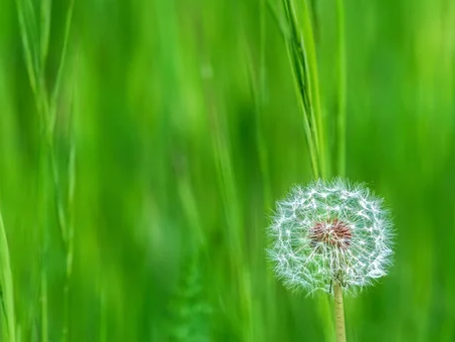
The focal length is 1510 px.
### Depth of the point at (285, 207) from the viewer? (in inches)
22.6 inches

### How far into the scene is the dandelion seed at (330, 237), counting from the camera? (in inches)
21.4 inches

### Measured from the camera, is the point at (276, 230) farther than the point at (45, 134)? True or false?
False

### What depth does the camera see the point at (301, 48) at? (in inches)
23.4 inches

